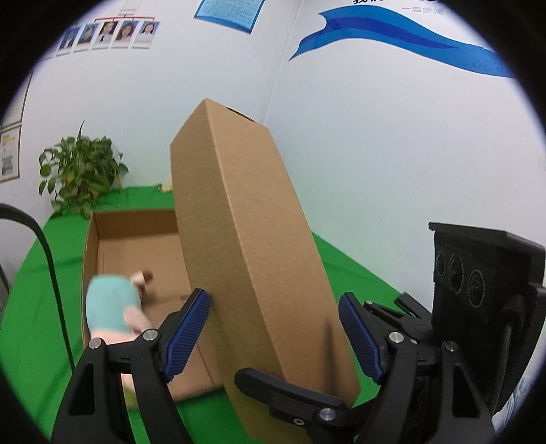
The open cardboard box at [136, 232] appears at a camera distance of 357 millimetres.
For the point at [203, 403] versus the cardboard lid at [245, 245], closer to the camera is the cardboard lid at [245, 245].
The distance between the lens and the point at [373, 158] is 681 millimetres.
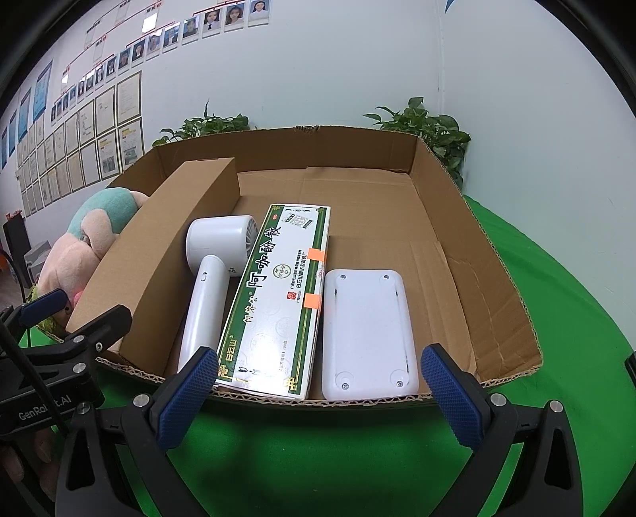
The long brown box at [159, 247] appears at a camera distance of 162 millimetres.
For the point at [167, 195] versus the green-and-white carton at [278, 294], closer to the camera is the green-and-white carton at [278, 294].
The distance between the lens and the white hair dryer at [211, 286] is 167 millimetres.
